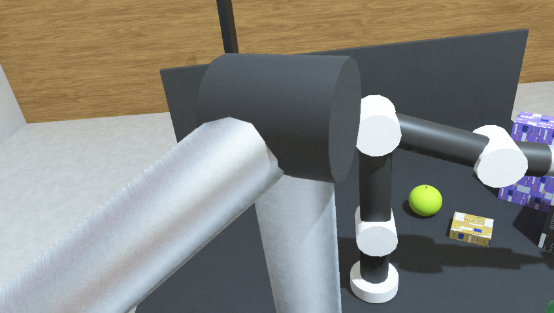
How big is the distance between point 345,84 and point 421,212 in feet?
2.482

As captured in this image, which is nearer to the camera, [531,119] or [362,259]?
[362,259]

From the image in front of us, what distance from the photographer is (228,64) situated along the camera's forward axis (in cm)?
30.0

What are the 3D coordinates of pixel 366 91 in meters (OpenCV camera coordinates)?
(0.283, -0.206, 1.306)

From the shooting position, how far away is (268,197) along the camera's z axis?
12.84 inches

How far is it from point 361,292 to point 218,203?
583 millimetres

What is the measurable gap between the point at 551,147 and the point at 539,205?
1.340ft

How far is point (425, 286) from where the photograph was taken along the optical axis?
2.635 feet

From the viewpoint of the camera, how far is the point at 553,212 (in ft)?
2.660

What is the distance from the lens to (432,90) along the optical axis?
131.5 cm

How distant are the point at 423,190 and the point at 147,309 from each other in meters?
0.656

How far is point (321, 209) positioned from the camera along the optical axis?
337mm

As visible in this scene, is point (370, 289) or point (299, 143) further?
point (370, 289)

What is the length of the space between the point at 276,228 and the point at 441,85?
3.722 feet

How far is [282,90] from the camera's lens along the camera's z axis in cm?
27.2

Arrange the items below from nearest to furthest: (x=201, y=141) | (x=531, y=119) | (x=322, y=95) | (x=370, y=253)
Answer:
(x=322, y=95), (x=201, y=141), (x=370, y=253), (x=531, y=119)

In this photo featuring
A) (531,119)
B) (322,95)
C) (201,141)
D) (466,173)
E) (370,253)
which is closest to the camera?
(322,95)

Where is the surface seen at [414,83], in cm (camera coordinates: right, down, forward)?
(43.4, -23.2, 130.0)

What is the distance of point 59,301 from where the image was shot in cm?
25.7

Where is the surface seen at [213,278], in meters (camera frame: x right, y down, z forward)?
(-0.135, 0.260, 0.875)

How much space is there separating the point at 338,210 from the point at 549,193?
1.557 ft

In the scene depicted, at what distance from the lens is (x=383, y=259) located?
0.749m

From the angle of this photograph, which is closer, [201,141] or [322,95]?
[322,95]
